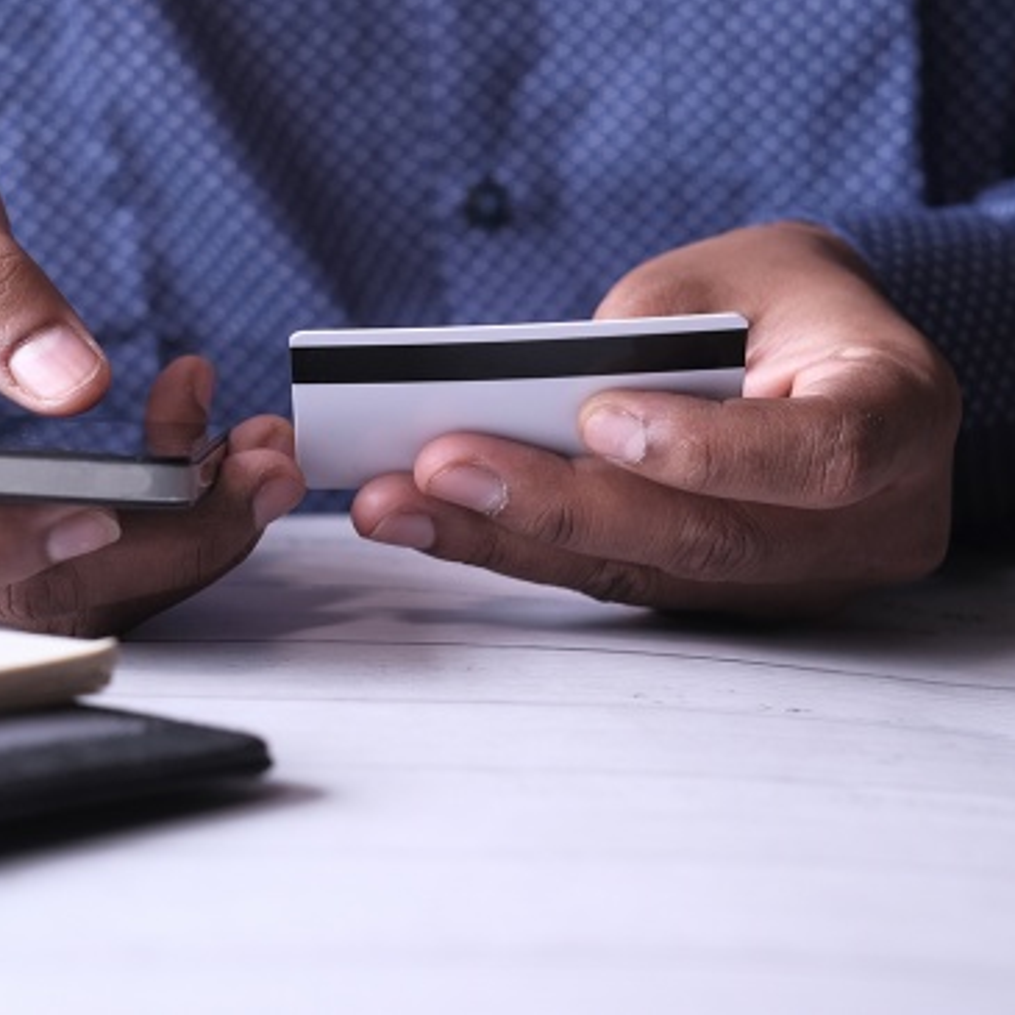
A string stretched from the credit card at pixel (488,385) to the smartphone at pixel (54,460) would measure 9.0 centimetres.
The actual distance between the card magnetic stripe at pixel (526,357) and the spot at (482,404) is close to 1.6 centimetres.
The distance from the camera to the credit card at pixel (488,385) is 64.1 centimetres.
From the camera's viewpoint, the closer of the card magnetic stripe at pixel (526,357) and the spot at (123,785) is the spot at (123,785).
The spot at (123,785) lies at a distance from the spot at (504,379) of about 15.0 centimetres.
